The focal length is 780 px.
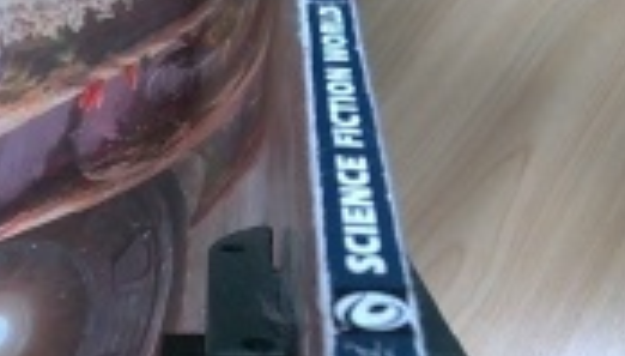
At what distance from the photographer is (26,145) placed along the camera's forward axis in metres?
0.236

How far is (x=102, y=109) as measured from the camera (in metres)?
0.243

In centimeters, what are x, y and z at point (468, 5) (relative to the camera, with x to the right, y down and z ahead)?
(5.7, -6.4, 31.0)

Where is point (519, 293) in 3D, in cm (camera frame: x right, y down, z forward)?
(6.4, 3.7, 25.0)

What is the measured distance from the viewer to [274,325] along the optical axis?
85 mm

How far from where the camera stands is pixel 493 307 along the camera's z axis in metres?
0.246

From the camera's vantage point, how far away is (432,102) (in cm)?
28.2

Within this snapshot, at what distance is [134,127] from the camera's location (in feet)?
0.784

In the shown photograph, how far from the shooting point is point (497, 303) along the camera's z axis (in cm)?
24.7

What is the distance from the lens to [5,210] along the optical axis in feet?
0.739

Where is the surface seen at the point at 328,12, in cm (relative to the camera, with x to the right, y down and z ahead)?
(0.2, -2.3, 11.4)

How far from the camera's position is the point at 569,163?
28.1 cm
